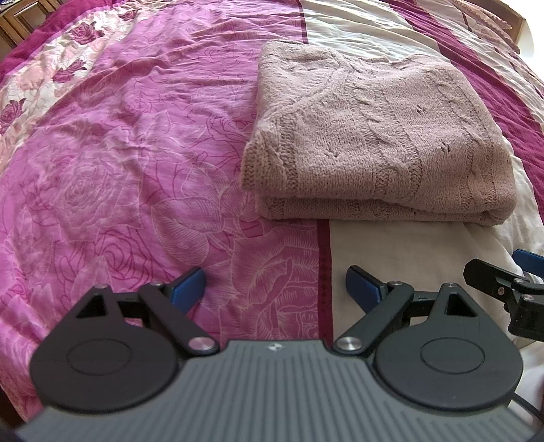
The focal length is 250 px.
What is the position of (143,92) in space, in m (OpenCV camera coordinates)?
(-0.166, -0.146, 0.262)

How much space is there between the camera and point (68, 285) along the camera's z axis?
13.8 centimetres

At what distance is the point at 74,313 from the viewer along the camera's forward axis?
0.062m

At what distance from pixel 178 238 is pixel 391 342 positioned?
0.146 m

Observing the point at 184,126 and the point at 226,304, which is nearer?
the point at 226,304

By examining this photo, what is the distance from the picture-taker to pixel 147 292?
0.085m

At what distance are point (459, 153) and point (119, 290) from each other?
25.0 centimetres

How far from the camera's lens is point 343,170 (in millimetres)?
131

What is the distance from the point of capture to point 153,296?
83 mm

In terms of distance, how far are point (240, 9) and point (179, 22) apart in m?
0.157

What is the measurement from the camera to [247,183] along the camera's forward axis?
133 mm

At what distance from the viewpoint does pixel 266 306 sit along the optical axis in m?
0.144

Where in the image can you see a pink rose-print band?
(119, 153)

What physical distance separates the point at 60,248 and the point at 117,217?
67mm

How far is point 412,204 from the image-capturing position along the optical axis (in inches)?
5.75

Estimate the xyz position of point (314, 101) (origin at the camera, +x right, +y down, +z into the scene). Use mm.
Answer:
(27, -74, 161)

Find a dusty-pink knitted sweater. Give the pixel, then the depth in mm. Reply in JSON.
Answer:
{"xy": [374, 143], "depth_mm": 145}

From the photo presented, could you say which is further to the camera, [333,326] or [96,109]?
[96,109]

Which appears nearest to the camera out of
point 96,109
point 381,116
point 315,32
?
point 381,116
